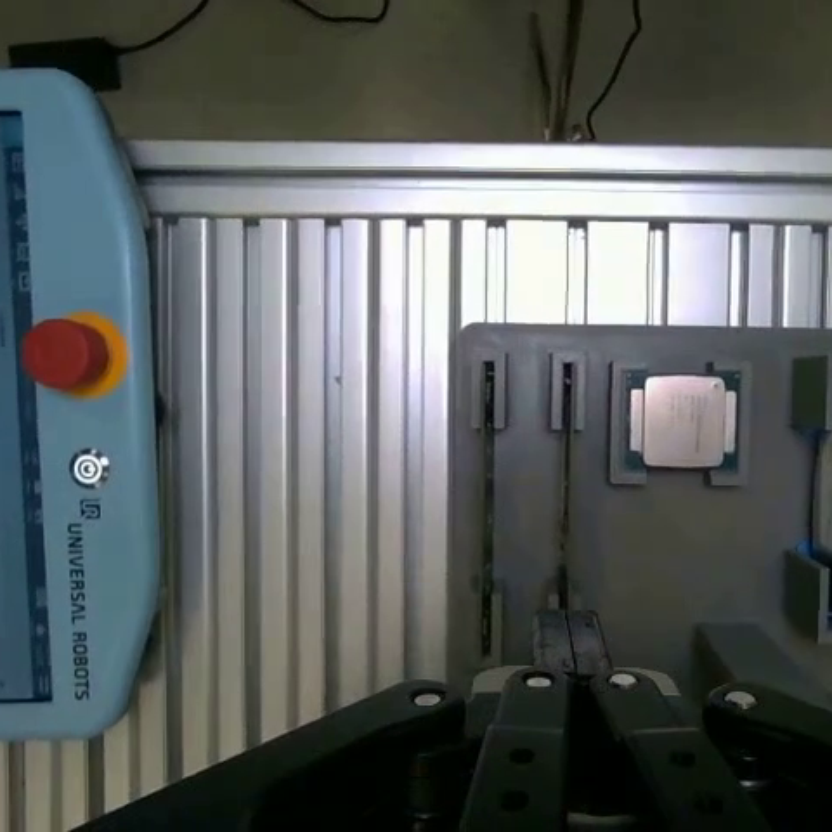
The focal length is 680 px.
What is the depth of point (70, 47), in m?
1.18
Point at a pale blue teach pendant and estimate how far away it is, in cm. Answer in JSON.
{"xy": [99, 227], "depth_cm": 29.2}
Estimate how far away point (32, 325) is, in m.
0.30
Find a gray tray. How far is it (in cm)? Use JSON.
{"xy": [689, 572], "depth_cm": 33.1}
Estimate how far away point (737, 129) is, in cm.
114.8
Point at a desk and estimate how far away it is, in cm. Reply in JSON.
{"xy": [307, 451], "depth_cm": 33.9}
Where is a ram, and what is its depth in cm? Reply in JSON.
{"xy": [565, 503], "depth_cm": 32.7}
